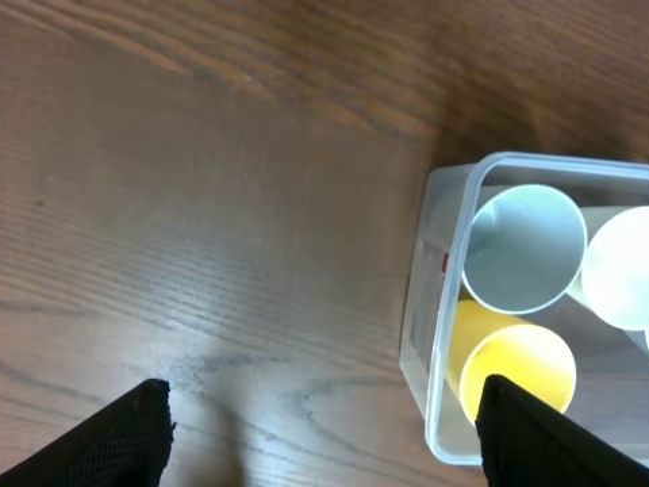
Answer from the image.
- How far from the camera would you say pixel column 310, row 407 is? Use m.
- 0.355 meters
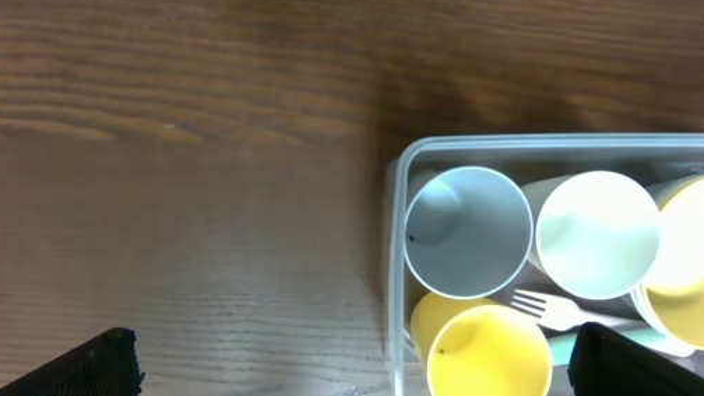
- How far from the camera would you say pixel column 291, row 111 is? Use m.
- 0.331 meters
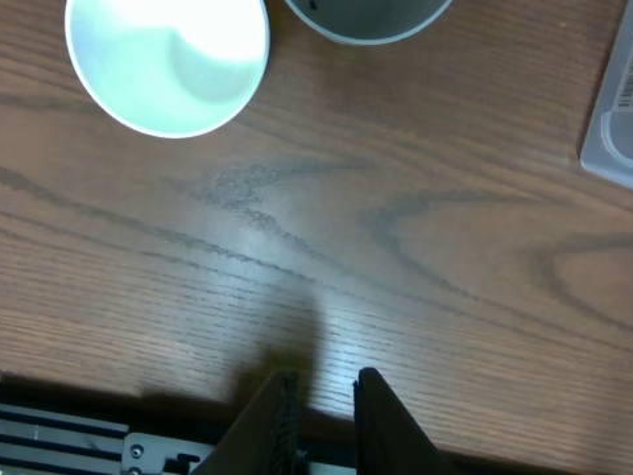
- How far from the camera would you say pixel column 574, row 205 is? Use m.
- 0.270 meters
